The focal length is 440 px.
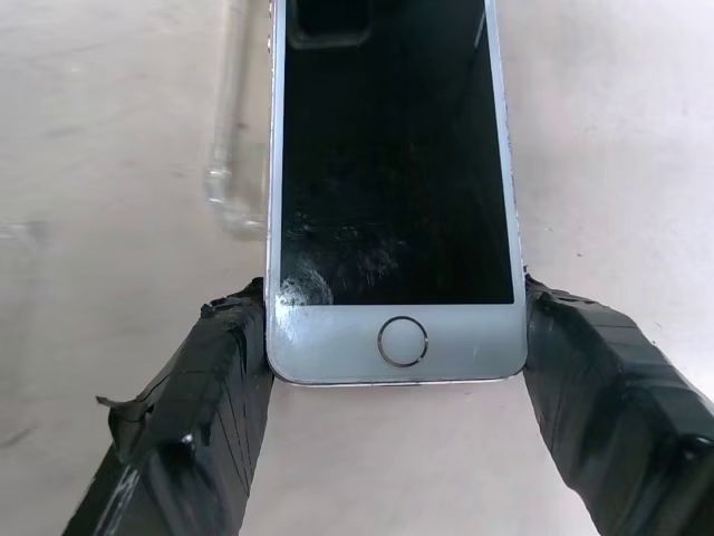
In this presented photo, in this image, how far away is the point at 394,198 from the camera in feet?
0.31

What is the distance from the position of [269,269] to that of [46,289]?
0.06 m

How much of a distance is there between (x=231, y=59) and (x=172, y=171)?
0.03 meters

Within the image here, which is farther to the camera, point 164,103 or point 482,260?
point 164,103

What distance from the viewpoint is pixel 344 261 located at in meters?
0.09

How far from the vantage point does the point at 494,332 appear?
0.09 meters

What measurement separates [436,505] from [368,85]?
10.0 centimetres

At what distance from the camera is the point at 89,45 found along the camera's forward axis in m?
0.11

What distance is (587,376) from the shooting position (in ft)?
0.22

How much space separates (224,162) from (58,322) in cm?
5.4

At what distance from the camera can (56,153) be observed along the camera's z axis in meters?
0.11

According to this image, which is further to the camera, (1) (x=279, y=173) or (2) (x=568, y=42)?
(2) (x=568, y=42)

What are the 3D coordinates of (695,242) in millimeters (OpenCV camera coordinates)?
(107, -7, 136)

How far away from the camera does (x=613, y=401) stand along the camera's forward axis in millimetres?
62

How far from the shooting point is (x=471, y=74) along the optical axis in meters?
0.10

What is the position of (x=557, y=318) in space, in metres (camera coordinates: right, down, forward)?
(0.037, 0.009, 0.079)

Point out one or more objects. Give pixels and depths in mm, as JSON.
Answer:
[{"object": "phone", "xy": [391, 190], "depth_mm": 94}]

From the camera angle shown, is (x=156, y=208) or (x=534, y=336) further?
(x=156, y=208)
